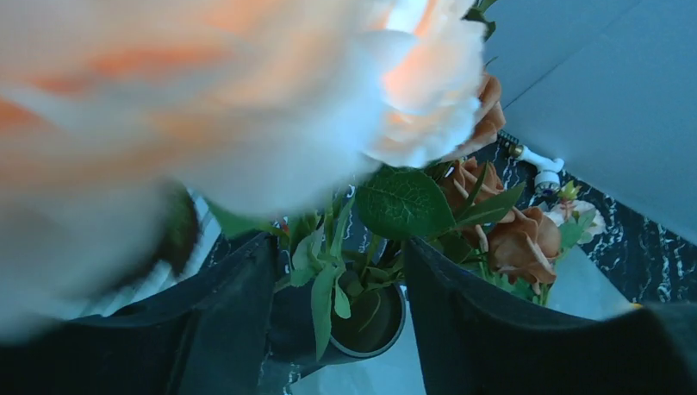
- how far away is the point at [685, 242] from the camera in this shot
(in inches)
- The camera is 28.4 in from the point at [685, 242].
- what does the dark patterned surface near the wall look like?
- black with white marble-like veins
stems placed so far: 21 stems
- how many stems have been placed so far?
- 21 stems have been placed so far.
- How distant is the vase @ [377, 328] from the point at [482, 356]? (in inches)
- 8.7 in
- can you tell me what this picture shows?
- a gripper's dark fingers reach toward a dark pot with leafy stems, with brownish-orange roses nearby and a big blurry pale flower up close.
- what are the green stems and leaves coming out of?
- they're coming out of a dark round pot.
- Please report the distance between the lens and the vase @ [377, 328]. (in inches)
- Maybe 11.0 in.
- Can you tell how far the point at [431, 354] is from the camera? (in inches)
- Estimated at 4.3 in.
